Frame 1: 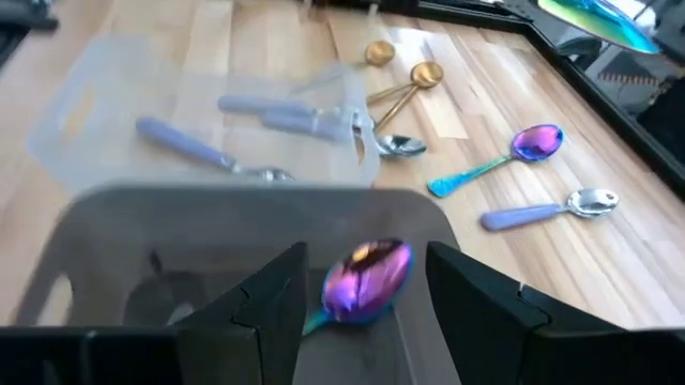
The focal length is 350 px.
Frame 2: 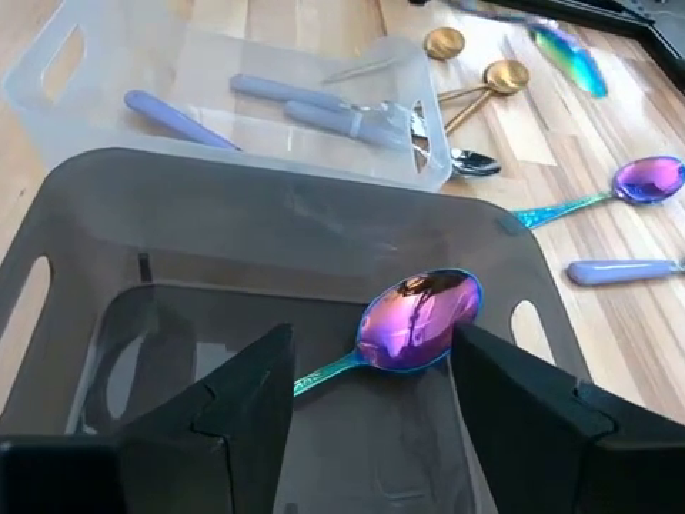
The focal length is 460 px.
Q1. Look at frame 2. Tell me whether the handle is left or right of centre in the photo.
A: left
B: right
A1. B

